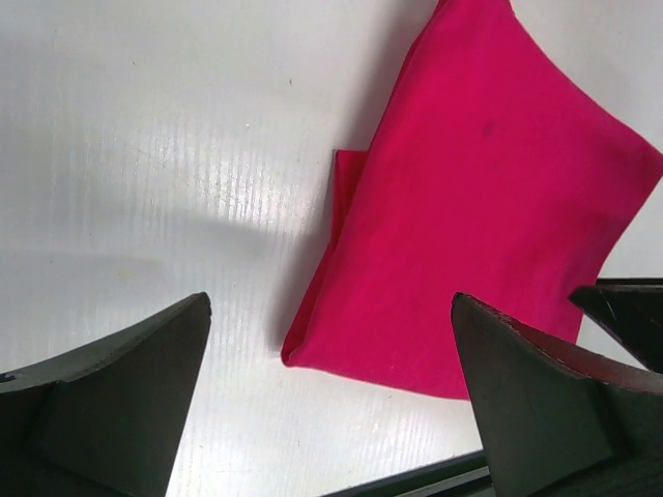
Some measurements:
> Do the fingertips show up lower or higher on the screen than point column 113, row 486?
Higher.
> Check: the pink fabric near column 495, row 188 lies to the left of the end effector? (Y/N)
N.
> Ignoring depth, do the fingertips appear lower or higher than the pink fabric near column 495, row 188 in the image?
Lower.
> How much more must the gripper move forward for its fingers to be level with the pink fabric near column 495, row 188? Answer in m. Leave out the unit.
0.119
